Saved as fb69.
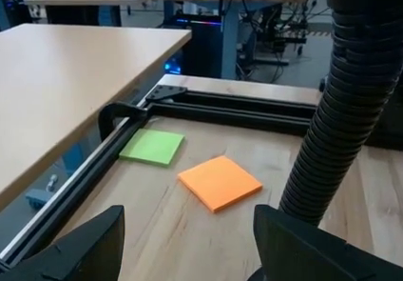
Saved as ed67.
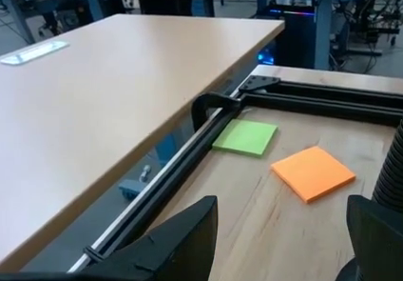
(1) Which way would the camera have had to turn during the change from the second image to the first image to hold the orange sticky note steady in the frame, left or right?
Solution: Left
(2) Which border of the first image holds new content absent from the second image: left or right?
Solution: Right
